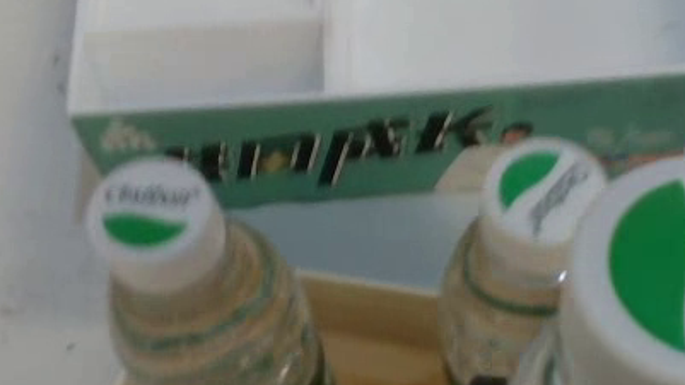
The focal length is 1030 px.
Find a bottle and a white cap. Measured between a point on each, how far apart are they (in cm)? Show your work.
Bottle: pixel (216, 337), depth ≈ 29.5 cm
White cap: pixel (154, 218), depth ≈ 26.2 cm
Difference across the image ≈ 3.4 cm
Depth difference = 29.5 - 26.2 = 3.3 cm
Distance = sqrt(difference across the image^2 + depth difference^2) = sqrt(3.4^2 + 3.3^2) = 4.7 cm
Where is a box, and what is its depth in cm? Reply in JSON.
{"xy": [325, 16], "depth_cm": 43.7}
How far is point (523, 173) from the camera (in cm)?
26.2
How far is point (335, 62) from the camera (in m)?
0.443
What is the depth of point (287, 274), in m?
0.321
